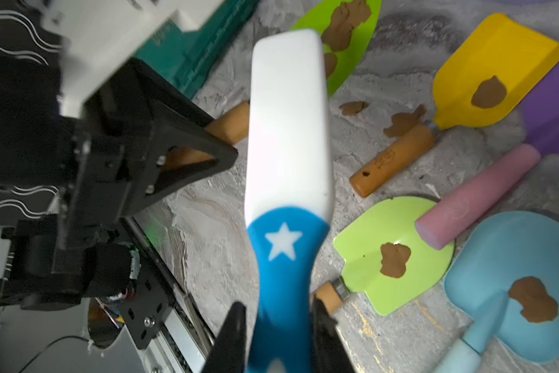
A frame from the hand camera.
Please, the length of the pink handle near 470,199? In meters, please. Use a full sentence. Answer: Measured along its longest side, the pink handle near 470,199 is about 0.105 m.
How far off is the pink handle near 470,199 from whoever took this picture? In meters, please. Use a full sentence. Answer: The scene depth at the pink handle near 470,199 is 0.215 m.
